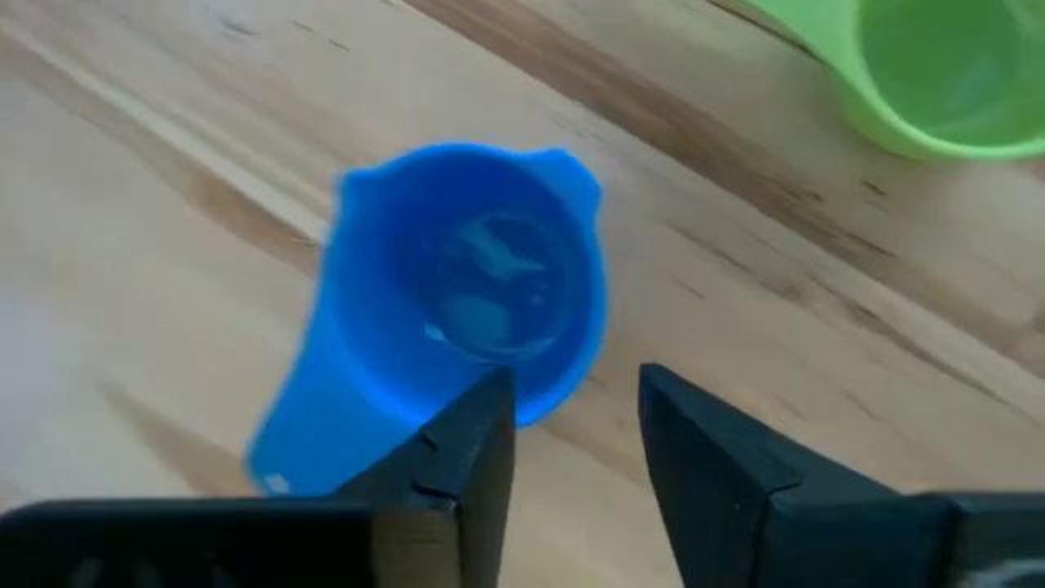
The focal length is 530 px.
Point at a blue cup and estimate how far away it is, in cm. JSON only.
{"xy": [462, 283], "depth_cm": 17.3}
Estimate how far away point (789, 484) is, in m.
0.060
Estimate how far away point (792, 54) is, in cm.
15.5
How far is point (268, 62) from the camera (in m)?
0.191
